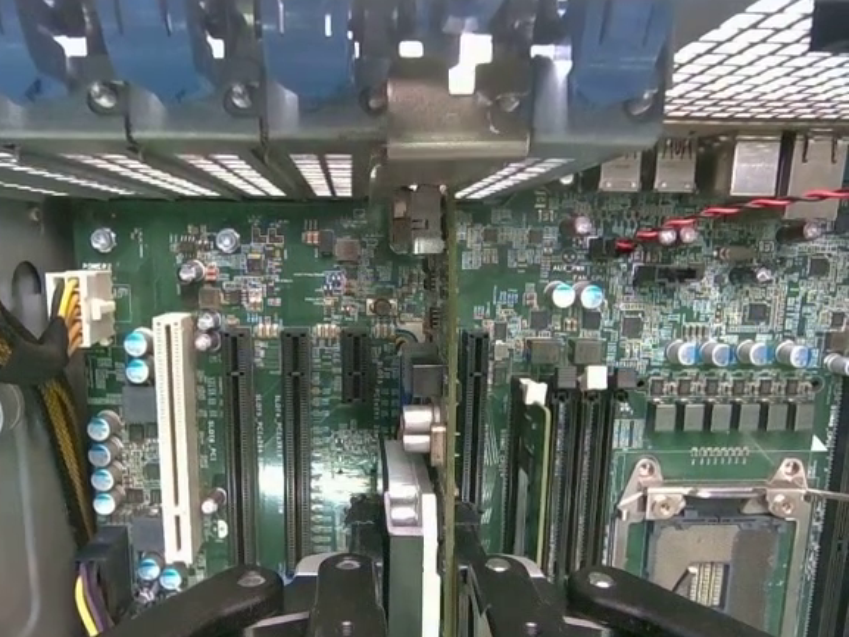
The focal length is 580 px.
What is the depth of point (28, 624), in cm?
18.1
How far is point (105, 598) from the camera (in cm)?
19.1
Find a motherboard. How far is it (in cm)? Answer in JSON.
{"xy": [648, 403], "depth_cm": 21.1}
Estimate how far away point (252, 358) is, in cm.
20.2
